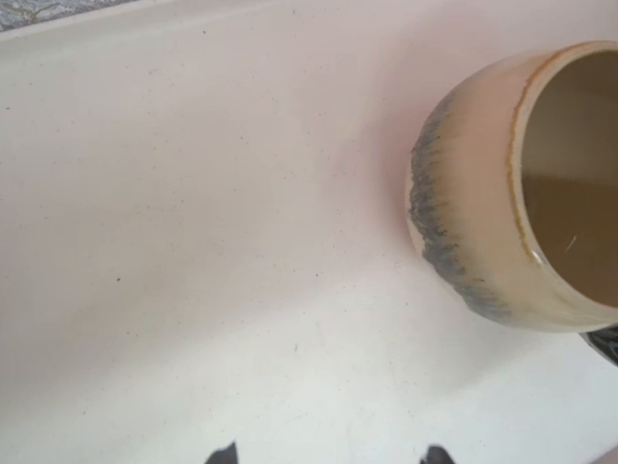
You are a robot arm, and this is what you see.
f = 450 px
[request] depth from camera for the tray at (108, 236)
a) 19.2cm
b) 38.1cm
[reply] a) 19.2cm
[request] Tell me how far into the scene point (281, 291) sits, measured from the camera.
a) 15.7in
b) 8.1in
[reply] b) 8.1in
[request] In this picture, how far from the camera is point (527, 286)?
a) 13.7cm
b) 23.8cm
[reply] a) 13.7cm
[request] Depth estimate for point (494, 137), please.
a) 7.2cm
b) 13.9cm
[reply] b) 13.9cm
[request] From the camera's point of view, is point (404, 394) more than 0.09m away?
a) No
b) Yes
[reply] b) Yes
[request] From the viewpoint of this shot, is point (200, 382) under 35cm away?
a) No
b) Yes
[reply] b) Yes
